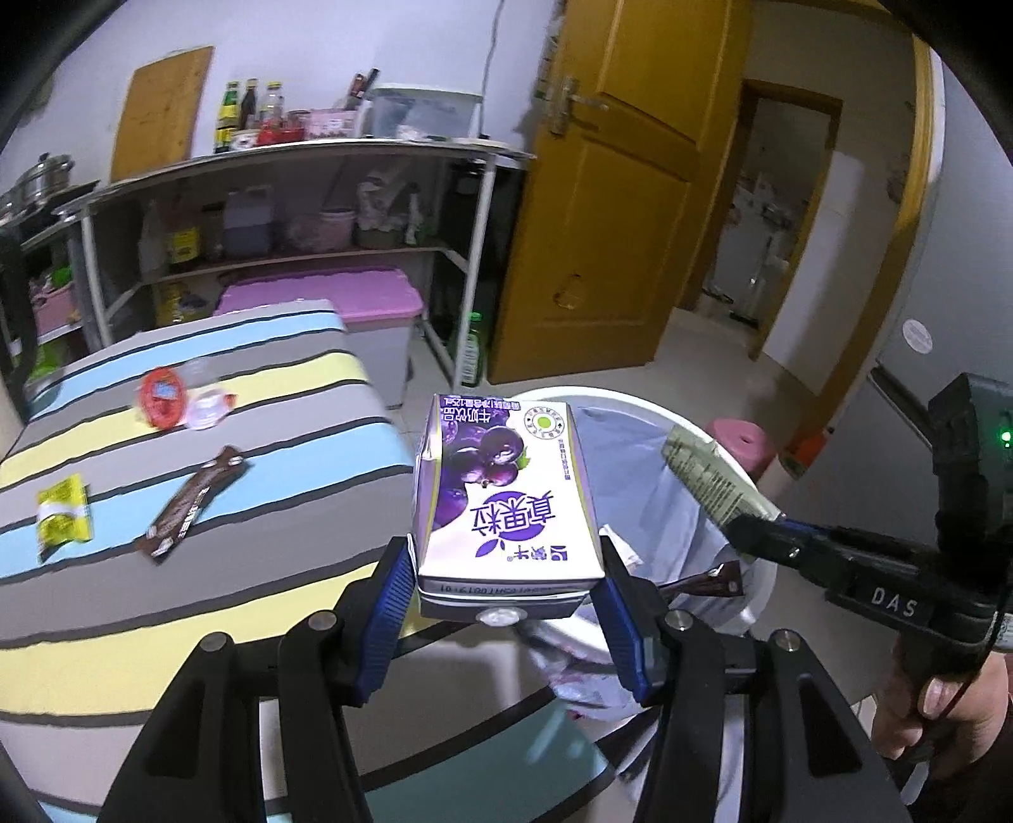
If the image centre were the origin and the x-axis pointed left, would the red round lid's x value be negative or positive? positive
If air were blown at the red round lid from the outside inward toward the photo's middle, which way would the red round lid be pushed, right or left? right
